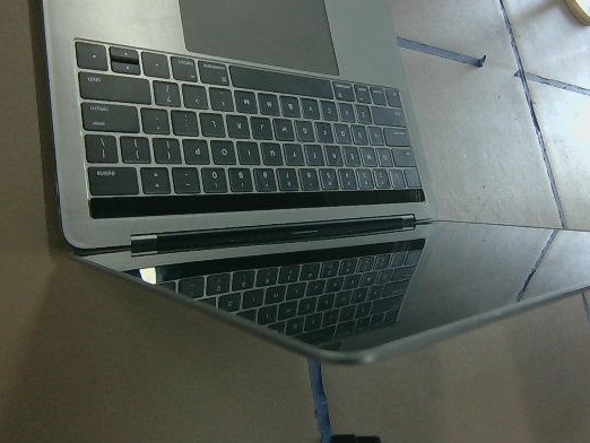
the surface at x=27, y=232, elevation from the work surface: 0 mm
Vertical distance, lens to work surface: 291 mm
